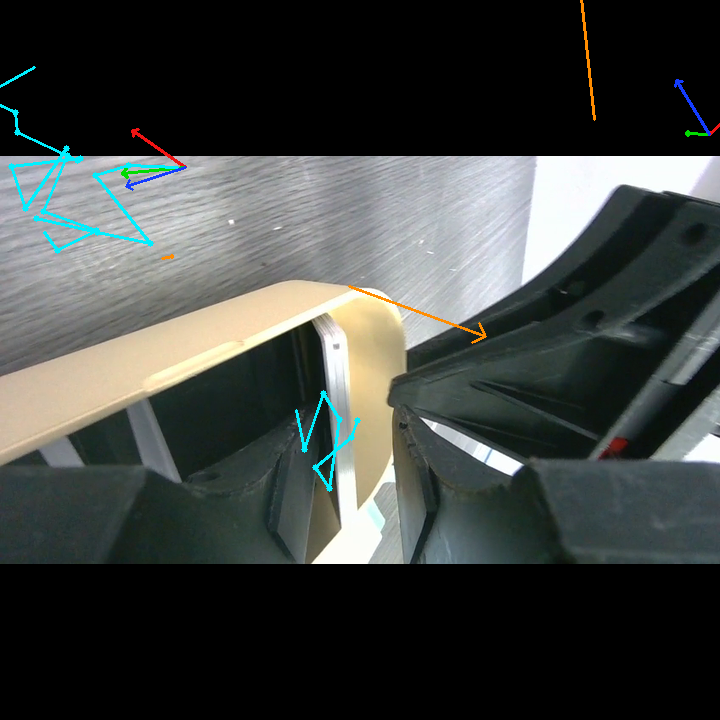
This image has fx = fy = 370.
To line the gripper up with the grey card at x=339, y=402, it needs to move 0.005 meters to the left.
